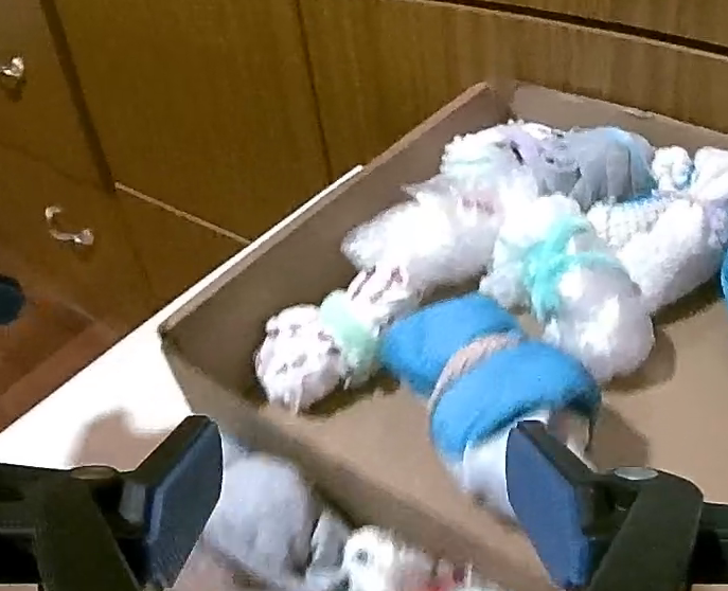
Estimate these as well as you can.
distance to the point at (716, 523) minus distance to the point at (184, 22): -45.6 centimetres.
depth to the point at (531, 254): 28.4 centimetres.
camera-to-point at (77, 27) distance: 65.1 centimetres.
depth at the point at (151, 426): 30.0 centimetres.
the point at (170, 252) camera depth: 77.3 centimetres.
